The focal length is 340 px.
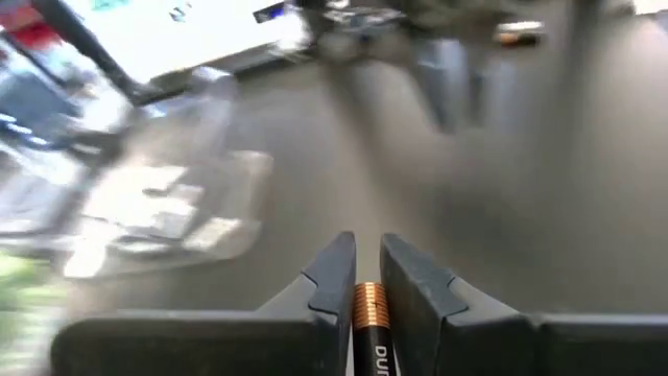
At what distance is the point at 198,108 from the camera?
1.742 feet

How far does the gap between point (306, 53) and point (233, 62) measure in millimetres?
151

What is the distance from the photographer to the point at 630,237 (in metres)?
0.208

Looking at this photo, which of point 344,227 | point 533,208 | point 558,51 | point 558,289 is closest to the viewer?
point 558,289

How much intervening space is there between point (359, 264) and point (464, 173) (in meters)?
0.117

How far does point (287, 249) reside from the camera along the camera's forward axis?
29.4 centimetres

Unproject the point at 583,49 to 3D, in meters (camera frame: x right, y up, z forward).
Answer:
(0.245, 0.141, 0.331)

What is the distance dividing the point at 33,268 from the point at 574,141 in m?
0.579

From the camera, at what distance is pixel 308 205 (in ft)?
1.048

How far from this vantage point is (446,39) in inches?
8.52

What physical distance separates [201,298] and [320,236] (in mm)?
116

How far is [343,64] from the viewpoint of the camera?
0.468 meters

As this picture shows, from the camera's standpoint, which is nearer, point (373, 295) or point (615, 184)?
point (373, 295)

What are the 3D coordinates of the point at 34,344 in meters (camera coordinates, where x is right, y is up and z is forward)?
(-0.281, -0.141, 0.311)

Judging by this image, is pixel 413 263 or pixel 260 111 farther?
pixel 260 111

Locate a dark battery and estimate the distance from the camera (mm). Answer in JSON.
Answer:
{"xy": [367, 318], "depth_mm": 85}

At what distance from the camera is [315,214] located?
31.0cm

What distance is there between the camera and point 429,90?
0.243 metres
